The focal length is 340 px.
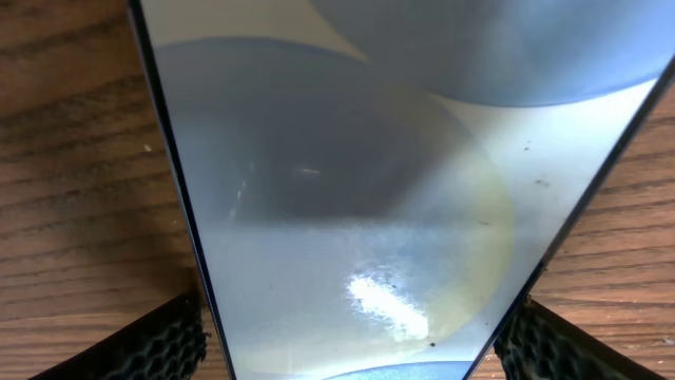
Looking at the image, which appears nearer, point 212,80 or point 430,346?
point 212,80

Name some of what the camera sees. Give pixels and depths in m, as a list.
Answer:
- screen (348, 190): 0.064 m

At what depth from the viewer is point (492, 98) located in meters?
0.053

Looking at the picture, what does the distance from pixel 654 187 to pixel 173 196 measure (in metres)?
0.101

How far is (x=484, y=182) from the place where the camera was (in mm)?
62

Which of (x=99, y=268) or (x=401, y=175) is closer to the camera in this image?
(x=401, y=175)

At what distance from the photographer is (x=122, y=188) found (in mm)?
72

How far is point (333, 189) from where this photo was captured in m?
0.064

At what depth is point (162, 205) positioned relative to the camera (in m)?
0.075

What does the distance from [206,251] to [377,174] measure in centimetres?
4.2

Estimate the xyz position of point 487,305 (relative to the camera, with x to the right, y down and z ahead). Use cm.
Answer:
(3.7, 2.9, 8.5)

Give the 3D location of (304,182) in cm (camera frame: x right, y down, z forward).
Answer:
(-0.6, -0.2, 6.3)

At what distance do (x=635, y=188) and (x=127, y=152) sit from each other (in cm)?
10.3

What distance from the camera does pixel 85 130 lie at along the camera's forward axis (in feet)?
0.208

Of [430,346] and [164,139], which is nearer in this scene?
[164,139]

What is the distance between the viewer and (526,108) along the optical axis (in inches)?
2.13

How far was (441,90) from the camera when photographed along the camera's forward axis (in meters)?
0.053
